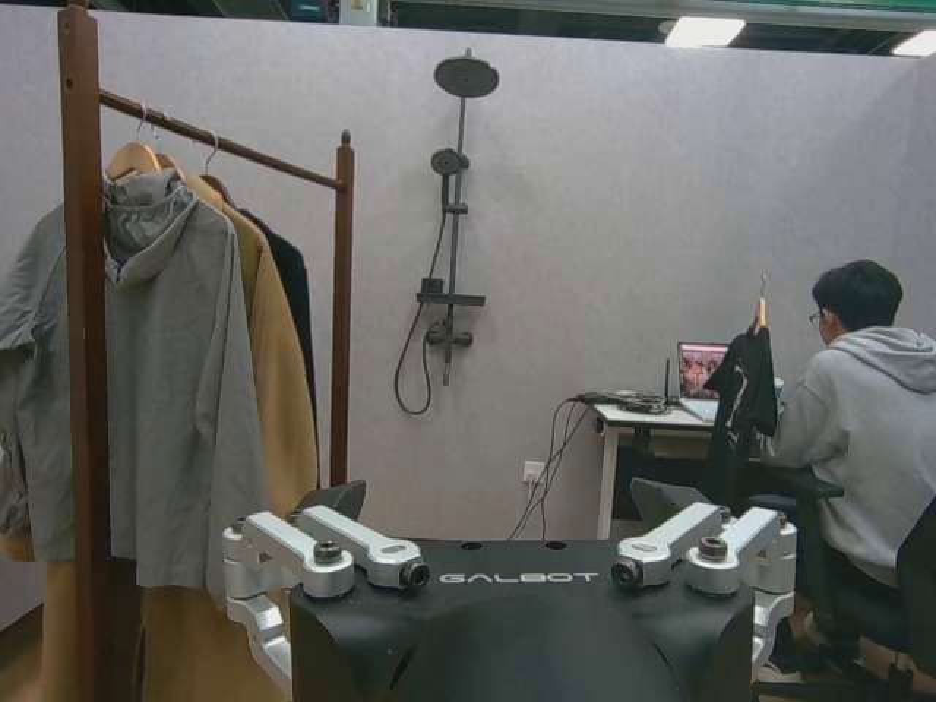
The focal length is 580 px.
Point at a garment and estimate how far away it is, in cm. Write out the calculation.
Location: (859, 413)
Opposite edges: (853, 332), (853, 562)
Apparent size = 562 - 332 = 230 px
Actual size ~ 56.8 cm
Depth = focal length * actual size / apparent size = 580 * 56.8 / 230 = 143.2 cm
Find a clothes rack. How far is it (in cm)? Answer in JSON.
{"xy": [82, 95], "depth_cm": 87.1}
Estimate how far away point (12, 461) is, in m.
1.015
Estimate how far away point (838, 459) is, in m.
1.438
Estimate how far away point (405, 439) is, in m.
2.487
